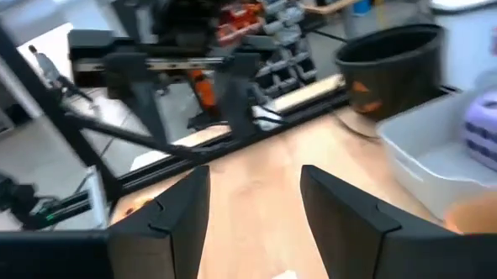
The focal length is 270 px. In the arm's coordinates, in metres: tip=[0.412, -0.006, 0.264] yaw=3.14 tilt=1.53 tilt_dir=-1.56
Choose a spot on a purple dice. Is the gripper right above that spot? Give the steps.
Purple dice: at (478, 131)
Spot straight below the gripper: below the picture
Error right in the picture ≈ 0.250 m
Error up in the picture ≈ 0.214 m
Picture right, in the arm's axes = (cos(yaw), sin(yaw)) = (cos(3.14), sin(3.14)) = (-1.000, 0.002)
Picture up, in the arm's axes = (-sin(yaw), cos(yaw)) = (-0.002, -1.000)
Move = error right * picture right + error up * picture up = 0.250 * (-1.000, 0.002) + 0.214 * (-0.002, -1.000) = (-0.250, -0.213) m
New position = tip + move = (0.412, -0.006) + (-0.250, -0.213) = (0.162, -0.219) m
Length of the move = sqrt((-0.250)^2 + (-0.213)^2) = 0.328 m
Lined up (within 0.02 m)? 0.328 >= 0.02, so no
